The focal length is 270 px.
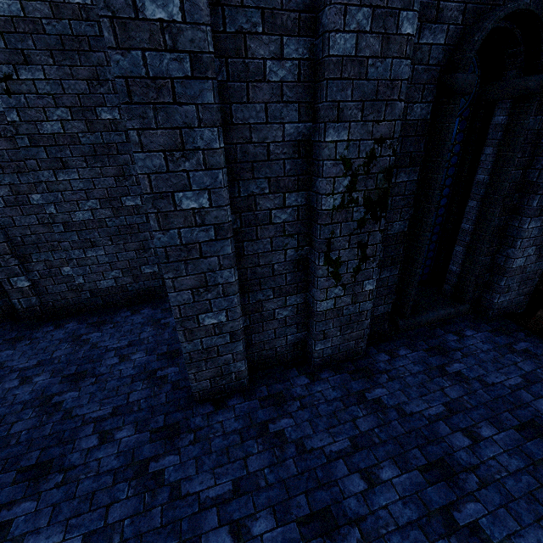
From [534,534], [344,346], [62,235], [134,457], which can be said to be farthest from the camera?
[62,235]

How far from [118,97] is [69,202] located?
215 cm

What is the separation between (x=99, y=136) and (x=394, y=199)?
5201 millimetres

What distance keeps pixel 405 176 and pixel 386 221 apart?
648mm

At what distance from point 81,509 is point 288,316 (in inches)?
127

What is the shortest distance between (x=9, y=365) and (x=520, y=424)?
8016mm

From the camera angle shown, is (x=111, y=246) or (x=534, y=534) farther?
(x=111, y=246)

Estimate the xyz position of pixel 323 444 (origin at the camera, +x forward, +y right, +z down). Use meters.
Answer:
(3.42, 0.66, 2.17)

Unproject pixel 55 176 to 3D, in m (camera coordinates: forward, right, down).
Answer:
(5.00, -3.98, -1.76)

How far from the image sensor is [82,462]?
333 cm

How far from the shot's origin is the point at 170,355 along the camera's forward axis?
4.89 m

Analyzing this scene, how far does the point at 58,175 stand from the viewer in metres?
5.01

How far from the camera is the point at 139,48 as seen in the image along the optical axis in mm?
2168

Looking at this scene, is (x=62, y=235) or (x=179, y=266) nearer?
(x=179, y=266)

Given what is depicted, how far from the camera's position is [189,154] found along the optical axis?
2594 millimetres

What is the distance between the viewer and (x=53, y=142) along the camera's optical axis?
479 centimetres

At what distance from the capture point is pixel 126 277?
619 centimetres

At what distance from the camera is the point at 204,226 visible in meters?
2.93

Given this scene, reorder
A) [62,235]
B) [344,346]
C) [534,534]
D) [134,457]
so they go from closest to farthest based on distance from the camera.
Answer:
[534,534]
[134,457]
[344,346]
[62,235]

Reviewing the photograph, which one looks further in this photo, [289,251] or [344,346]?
[344,346]

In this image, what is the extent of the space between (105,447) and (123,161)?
476 cm

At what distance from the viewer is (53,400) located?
13.6 ft

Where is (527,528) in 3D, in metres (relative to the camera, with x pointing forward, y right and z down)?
(2.64, 2.49, 2.50)
